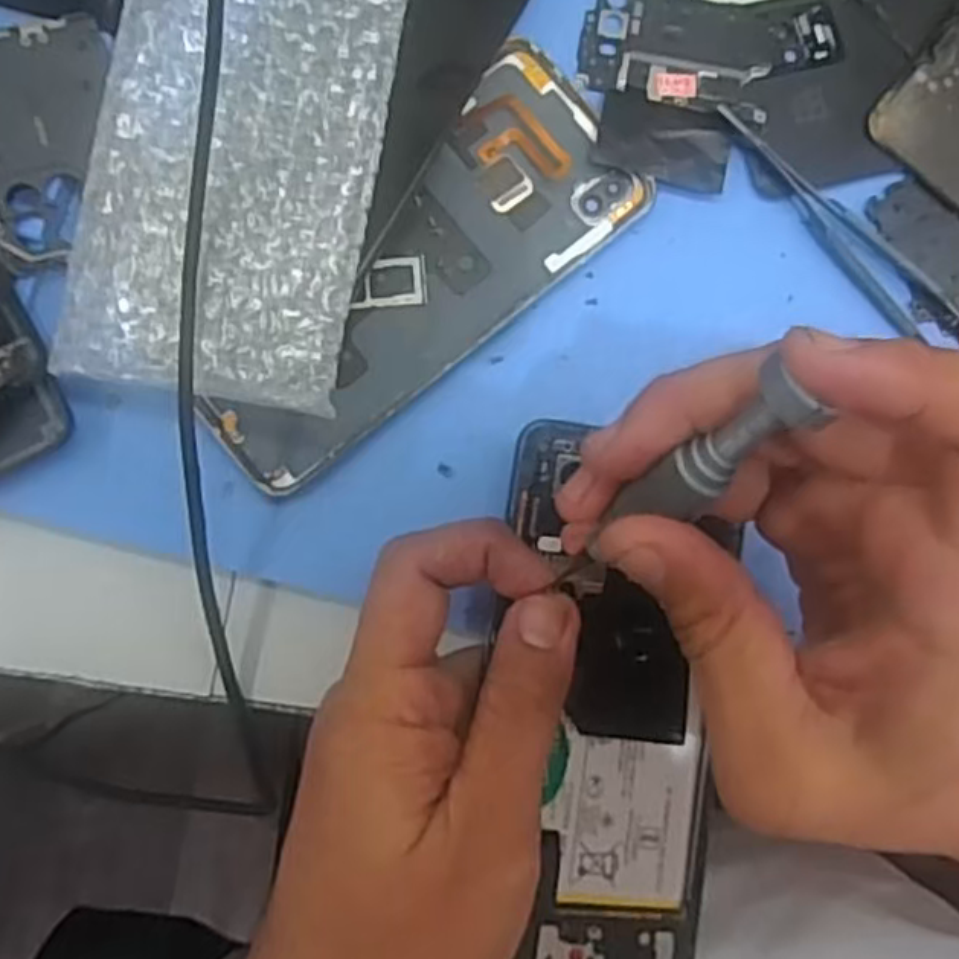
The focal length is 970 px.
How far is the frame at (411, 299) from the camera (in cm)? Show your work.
Endpoints: (215, 439), (591, 110)
True size ~ 16.1 cm
Size in the image = sqrt((591 - 215)**2 + (439 - 110)**2) = 500 px
Distance from the camera = focal length * true size / size in the image = 970 * 16.1 / 500 = 31.2 cm
